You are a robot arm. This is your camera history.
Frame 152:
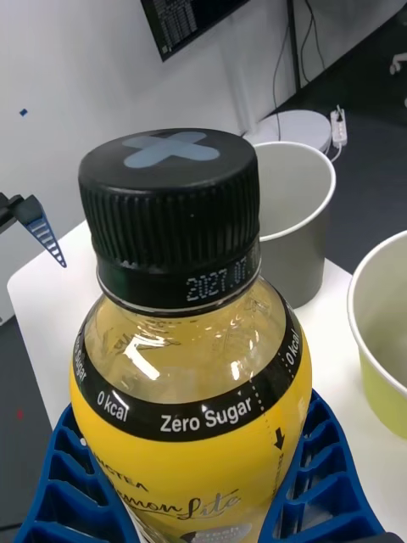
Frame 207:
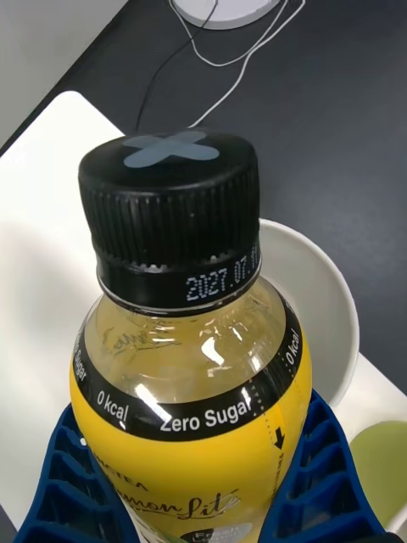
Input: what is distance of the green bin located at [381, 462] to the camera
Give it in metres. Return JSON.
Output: {"result_m": 0.40}
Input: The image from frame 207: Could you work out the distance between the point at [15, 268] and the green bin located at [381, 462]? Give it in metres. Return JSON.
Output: {"result_m": 0.66}
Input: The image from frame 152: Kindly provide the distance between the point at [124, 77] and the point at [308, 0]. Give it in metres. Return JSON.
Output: {"result_m": 1.37}
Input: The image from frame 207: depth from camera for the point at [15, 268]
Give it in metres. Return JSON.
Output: {"result_m": 0.64}
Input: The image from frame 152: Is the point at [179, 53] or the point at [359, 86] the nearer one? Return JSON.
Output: {"result": "point at [179, 53]"}
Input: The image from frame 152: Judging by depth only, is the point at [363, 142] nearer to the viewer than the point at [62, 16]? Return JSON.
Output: {"result": false}
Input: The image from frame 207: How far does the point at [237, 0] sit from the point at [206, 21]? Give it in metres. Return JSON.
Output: {"result_m": 0.15}
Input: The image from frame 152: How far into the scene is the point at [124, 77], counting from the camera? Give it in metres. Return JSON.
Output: {"result_m": 1.69}
